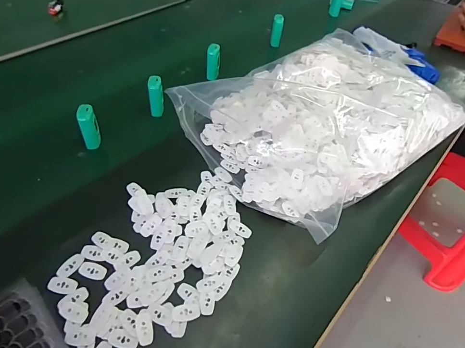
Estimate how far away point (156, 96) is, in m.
0.57
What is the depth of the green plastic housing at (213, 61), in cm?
66.4
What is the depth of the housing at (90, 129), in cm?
51.0
